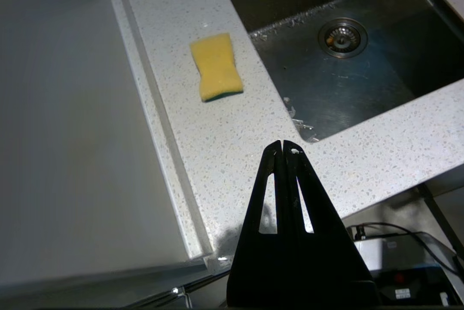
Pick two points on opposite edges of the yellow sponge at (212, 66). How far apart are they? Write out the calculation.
Physical size ≈ 5.1 cm
Edge pixels: (199, 70), (234, 61)
Size in the image = √((234 − 199)² + (70 − 61)²) = 36 px
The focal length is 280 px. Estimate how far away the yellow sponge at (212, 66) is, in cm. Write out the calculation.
Depth = focal length × physical size ÷ size in the image = 280 × 5.1 ÷ 36 = 39.7 cm
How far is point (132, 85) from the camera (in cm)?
35.2
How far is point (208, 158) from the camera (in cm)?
37.0
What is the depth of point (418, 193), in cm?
117.0
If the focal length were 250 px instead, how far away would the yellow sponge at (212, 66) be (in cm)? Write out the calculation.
Depth = focal length × physical size ÷ size in the image = 250 × 5.1 ÷ 36 = 35.4 cm
